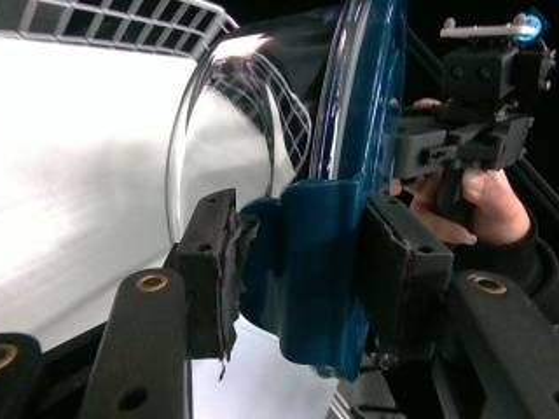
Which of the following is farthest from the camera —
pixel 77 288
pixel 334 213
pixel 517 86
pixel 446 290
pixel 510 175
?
pixel 510 175

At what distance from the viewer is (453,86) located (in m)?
0.27

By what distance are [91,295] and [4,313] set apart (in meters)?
0.07

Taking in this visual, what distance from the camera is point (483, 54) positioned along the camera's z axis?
0.25 meters

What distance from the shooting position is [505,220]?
0.925 ft

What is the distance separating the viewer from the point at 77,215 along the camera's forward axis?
1.215ft

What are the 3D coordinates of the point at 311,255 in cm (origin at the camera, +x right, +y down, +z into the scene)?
(0.8, 1.2, 9.7)

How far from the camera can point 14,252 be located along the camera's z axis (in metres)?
0.32

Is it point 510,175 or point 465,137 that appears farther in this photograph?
point 510,175

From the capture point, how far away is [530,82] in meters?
0.25

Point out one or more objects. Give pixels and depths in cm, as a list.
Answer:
- blue latch (311, 262): 9.7 cm

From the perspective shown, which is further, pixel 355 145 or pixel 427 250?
pixel 355 145

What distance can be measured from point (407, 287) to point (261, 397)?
41.2 centimetres

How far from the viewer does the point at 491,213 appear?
0.902ft

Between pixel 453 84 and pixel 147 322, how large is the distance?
0.913 ft

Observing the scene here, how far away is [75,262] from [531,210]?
1.13m

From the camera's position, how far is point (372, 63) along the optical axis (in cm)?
10.4

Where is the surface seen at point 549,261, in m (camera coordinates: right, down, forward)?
(0.232, 0.044, 0.334)
